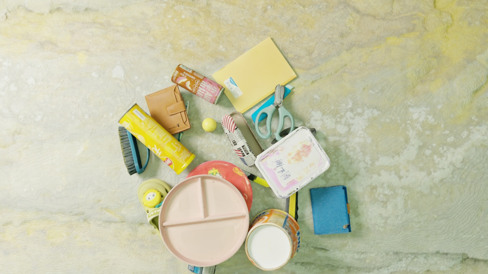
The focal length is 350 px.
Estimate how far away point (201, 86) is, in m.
0.95
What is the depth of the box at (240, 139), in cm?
96.5
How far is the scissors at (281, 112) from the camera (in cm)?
99.0
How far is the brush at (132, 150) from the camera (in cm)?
96.3
